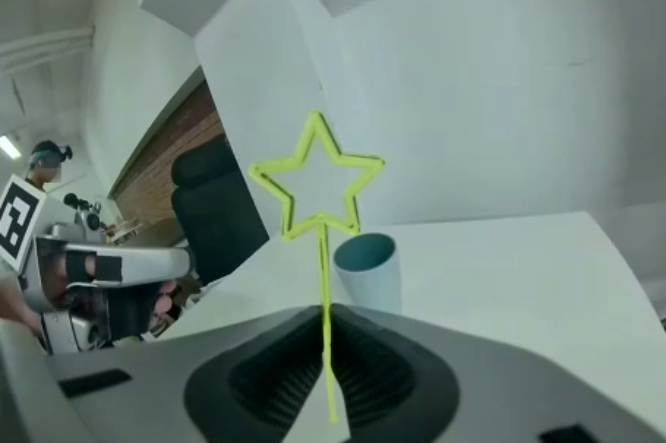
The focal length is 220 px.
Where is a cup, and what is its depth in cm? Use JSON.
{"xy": [365, 262], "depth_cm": 29.9}
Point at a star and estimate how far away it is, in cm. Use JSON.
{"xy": [258, 176], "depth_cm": 12.0}
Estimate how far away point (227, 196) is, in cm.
90.6
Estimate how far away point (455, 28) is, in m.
0.406
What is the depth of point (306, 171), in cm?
58.2
